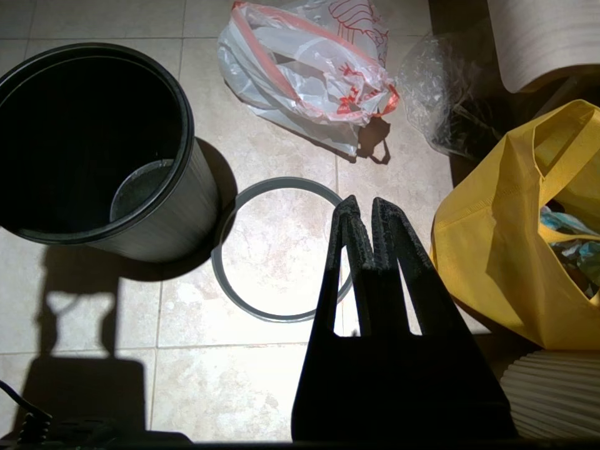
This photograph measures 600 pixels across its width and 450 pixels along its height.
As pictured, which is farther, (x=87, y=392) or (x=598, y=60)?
(x=87, y=392)

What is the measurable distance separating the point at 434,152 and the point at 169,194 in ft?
1.625

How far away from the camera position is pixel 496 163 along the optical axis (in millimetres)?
472

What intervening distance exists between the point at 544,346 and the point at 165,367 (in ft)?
1.852

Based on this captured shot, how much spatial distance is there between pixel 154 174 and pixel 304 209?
0.278 m

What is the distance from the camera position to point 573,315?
38.0 centimetres

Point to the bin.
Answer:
[84,147]

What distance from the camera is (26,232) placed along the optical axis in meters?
0.442

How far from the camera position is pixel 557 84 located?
0.413 metres

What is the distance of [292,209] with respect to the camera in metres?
0.724

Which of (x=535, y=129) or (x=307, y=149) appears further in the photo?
(x=307, y=149)

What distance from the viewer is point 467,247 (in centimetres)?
58.7

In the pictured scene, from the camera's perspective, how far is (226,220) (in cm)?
72.5

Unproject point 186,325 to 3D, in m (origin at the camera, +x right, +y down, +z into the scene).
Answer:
(-0.185, 0.166, 0.677)

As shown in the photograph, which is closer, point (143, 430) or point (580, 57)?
point (580, 57)

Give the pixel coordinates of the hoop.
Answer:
(237,284)

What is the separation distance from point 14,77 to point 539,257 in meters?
0.637

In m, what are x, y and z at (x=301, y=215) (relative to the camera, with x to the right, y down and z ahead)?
(0.003, -0.017, 0.719)

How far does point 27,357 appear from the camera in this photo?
676 millimetres
